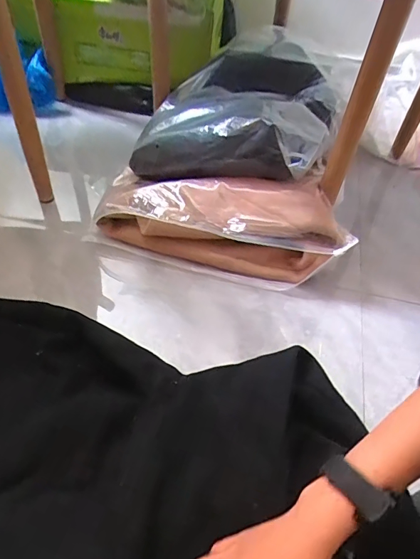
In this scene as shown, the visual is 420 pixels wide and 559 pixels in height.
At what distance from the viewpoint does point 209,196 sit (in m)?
0.614

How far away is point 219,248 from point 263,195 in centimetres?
9.8

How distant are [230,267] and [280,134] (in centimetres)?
20.1

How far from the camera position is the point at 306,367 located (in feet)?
1.564

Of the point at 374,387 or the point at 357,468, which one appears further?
the point at 374,387

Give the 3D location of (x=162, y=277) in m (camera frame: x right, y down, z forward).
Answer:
(-0.071, -0.004, 0.639)

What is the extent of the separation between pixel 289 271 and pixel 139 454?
12.93 inches

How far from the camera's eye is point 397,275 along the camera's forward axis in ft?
2.224

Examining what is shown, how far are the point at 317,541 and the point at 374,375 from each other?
0.973ft

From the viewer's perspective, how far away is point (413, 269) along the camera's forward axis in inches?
27.61

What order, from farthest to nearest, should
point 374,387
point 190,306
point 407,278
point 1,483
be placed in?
point 407,278, point 190,306, point 374,387, point 1,483

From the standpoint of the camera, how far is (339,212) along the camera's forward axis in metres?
0.722

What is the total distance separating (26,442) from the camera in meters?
0.458

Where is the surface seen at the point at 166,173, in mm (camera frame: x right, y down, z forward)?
(-67, -165, 667)

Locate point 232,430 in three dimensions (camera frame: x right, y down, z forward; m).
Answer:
(0.024, 0.163, 0.458)

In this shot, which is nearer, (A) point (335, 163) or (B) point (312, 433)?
(B) point (312, 433)

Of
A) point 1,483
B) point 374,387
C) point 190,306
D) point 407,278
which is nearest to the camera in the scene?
point 1,483

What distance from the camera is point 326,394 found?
1.537ft

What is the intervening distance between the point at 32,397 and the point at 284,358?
11.33 inches

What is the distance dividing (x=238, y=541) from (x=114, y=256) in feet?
1.386

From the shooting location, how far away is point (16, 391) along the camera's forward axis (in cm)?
48.8

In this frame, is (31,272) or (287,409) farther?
(31,272)

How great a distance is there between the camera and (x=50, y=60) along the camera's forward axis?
2.770 feet
